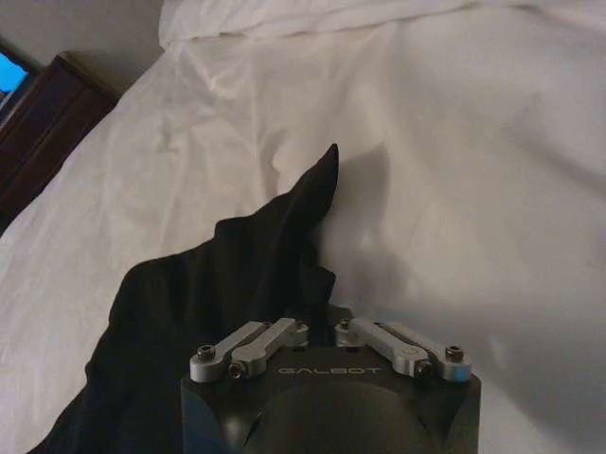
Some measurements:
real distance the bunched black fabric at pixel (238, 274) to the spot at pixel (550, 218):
204mm
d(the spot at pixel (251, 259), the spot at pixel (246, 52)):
488mm
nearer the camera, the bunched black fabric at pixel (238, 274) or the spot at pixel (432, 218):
the spot at pixel (432, 218)
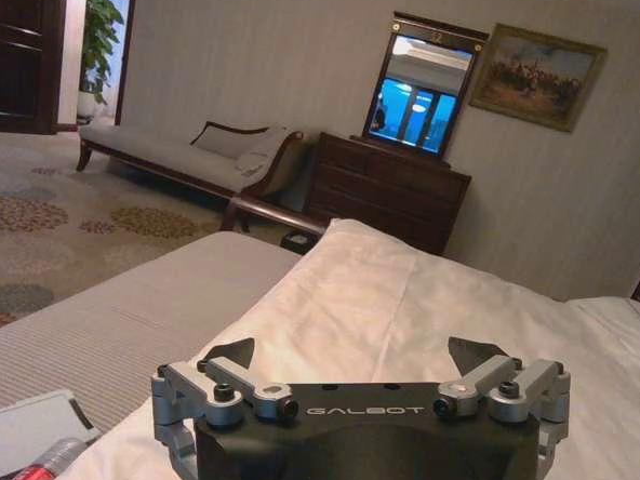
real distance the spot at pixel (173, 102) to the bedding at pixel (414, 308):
3599mm
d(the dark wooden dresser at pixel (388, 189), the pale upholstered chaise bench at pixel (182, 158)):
1608mm
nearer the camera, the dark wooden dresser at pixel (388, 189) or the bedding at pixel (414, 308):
the bedding
